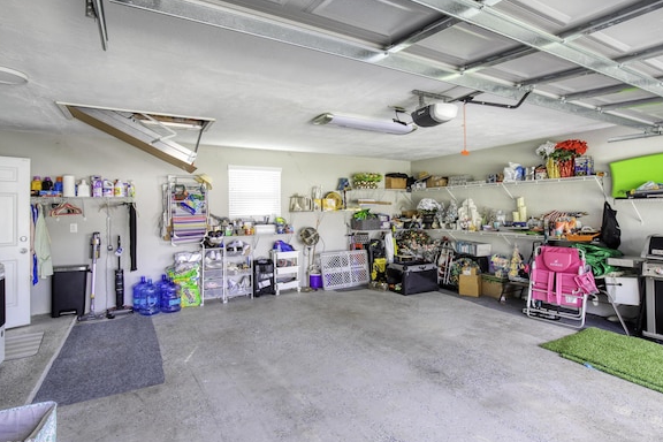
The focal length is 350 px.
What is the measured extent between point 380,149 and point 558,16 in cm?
440

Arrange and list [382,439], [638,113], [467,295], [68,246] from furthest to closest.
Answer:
1. [467,295]
2. [68,246]
3. [638,113]
4. [382,439]

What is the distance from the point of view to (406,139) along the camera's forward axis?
5406 mm

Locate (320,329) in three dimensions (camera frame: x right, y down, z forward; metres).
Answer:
(-0.14, 1.40, 4.46)

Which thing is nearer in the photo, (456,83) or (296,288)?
(456,83)

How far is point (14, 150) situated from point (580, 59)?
637 cm

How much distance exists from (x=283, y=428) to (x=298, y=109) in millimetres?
2978

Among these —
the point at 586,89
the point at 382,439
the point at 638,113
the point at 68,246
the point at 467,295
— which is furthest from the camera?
the point at 467,295

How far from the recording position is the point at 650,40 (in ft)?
7.30

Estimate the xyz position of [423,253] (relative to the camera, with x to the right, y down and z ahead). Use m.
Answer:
(1.95, 0.70, 7.45)

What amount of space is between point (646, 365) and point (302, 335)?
11.5 ft

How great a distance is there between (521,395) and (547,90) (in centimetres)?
266

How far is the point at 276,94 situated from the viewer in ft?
10.7

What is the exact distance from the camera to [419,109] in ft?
10.5

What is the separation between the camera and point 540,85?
2.98 metres

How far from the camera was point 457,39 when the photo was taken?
2209mm

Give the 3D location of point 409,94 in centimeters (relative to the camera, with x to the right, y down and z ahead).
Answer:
(72, -118, 327)

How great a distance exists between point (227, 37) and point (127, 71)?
1062mm

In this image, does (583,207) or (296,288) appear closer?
(583,207)

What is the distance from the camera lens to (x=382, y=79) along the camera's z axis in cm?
288

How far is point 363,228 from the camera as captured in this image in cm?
708

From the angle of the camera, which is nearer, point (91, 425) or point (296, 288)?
point (91, 425)

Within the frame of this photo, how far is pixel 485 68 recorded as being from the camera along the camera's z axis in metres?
2.60
